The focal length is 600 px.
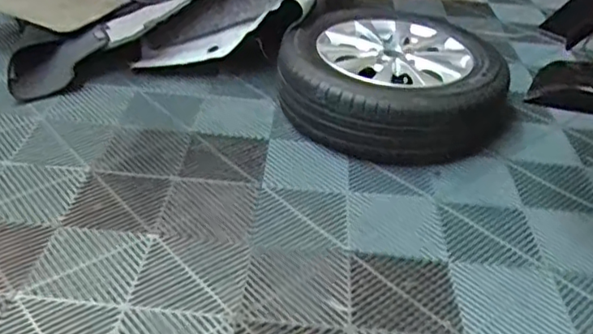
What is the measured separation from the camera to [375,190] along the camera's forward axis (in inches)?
53.65

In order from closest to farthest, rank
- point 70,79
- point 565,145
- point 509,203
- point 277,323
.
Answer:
point 277,323
point 509,203
point 565,145
point 70,79

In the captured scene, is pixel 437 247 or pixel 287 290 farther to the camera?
pixel 437 247

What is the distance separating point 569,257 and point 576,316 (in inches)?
5.67

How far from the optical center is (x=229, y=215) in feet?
4.150

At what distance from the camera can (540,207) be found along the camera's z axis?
134.4 centimetres

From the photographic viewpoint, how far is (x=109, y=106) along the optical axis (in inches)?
66.87

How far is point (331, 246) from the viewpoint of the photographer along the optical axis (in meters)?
1.207

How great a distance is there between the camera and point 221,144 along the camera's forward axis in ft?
4.999

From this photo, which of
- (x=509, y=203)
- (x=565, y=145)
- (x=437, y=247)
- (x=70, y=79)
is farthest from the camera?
(x=70, y=79)

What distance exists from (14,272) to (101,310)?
24.0 cm

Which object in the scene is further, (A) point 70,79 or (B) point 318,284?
(A) point 70,79

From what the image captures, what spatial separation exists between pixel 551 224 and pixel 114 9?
150.5 centimetres

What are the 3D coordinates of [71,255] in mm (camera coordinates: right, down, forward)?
(-450, 178, 1196)

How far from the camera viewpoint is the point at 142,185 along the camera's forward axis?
1387 mm

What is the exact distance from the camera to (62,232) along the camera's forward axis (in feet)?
3.898

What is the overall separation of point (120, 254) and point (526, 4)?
6.421 feet

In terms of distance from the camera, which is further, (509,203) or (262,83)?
(262,83)

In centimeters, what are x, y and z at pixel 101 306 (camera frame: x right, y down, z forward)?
(-34.5, 24.7, 106.0)

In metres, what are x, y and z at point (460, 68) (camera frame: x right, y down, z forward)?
(0.424, -0.255, 1.576)

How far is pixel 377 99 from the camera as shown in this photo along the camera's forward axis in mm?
1388

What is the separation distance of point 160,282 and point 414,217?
0.539 meters

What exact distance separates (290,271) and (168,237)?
259mm
